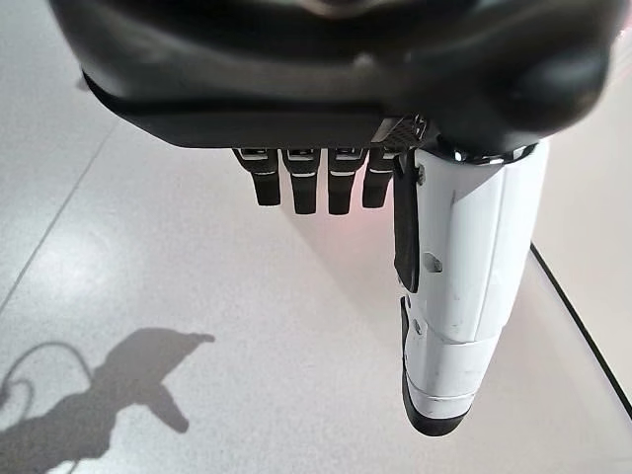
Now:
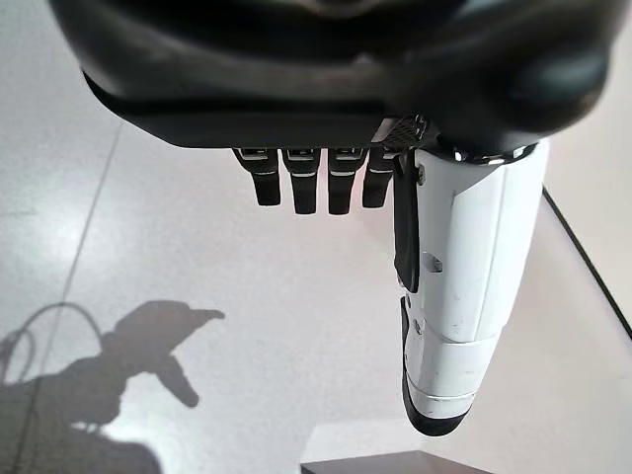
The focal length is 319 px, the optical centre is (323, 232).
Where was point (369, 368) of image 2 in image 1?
[323, 453]
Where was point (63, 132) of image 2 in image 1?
[18, 178]
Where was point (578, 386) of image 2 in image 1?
out of view
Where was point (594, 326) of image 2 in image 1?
[587, 403]
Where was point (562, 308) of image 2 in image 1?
[550, 382]
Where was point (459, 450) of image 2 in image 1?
out of view
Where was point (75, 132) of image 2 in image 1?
[32, 179]
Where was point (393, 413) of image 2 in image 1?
out of view
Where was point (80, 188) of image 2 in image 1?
[22, 236]
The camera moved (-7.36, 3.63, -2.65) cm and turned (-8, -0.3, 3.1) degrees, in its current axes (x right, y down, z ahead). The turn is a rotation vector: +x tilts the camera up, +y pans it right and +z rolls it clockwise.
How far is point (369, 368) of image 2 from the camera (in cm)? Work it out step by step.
In image 1: (323, 453)
Lens distortion: small
With the camera's turn undone = (323, 453) rotated by (8, 0.3, -3.1) degrees = (334, 392)
Shift in x = 334 - 369 = -35 px
Pixels from centre = 334 - 323 = 11 px
Depth = (focal length * move right - pixels from centre * move ahead) / shift = (319 * (-7.36) - 11 * (-2.65)) / (-35) = (-2347.84 - (-29.15)) / (-35) = -2318.69 / (-35) = 66.2 cm
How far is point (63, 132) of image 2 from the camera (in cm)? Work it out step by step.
In image 1: (18, 178)
Lens distortion: small
With the camera's turn undone = (18, 178) rotated by (8, 0.3, -3.1) degrees = (8, 148)
Shift in x = 8 - 63 = -55 px
Pixels from centre = 8 - 323 = -315 px
Depth = (focal length * move right - pixels from centre * move ahead) / shift = (319 * (-7.36) - (-315) * (-2.65)) / (-55) = (-2347.84 - 834.75) / (-55) = -3182.59 / (-55) = 57.9 cm
